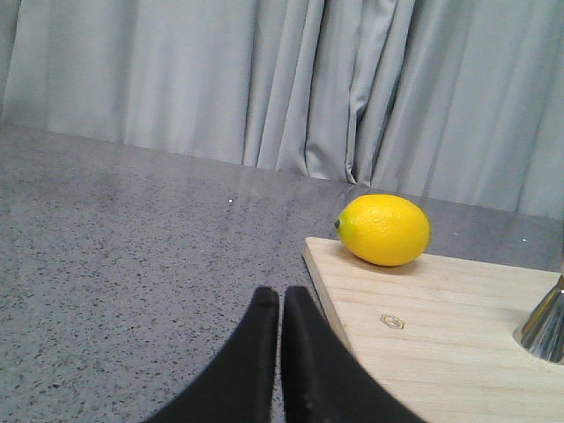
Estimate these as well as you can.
To fit around the lemon, the fingers should spread 78 millimetres.
Seen from the camera, the lemon lies at a depth of 369 millimetres.
The jigger appears at a camera distance of 310 millimetres.
